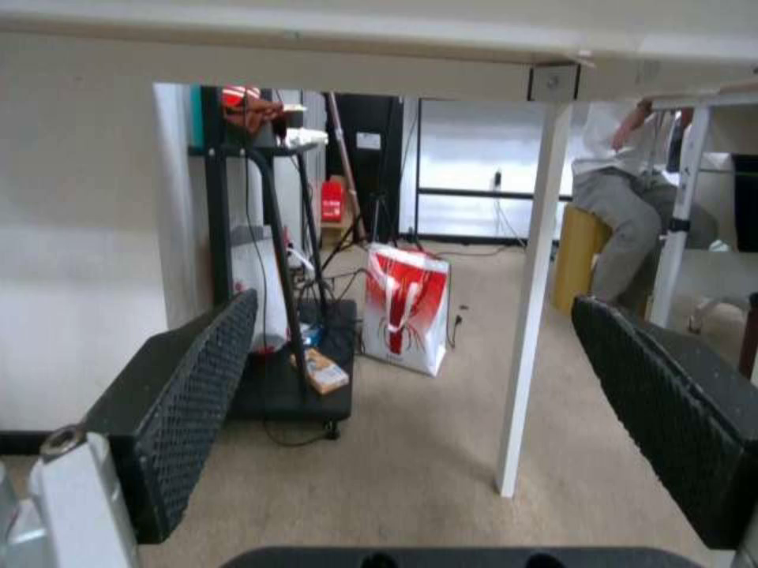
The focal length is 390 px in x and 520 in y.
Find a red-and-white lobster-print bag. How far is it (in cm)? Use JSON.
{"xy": [407, 281], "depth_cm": 130.0}
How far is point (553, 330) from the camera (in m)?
1.709
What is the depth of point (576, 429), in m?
1.115
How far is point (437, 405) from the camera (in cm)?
119.3
